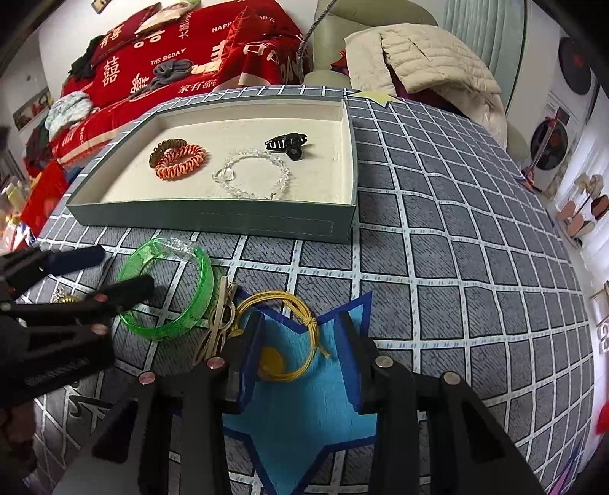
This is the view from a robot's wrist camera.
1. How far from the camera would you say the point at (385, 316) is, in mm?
Looks like 128mm.
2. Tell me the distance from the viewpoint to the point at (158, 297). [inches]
I'd say 5.4in.
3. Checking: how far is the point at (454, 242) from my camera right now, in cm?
Its depth is about 15.8cm.
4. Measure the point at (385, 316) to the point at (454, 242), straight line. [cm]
Estimated: 9.3cm.
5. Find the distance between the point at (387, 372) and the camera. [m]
Roughly 0.068m.
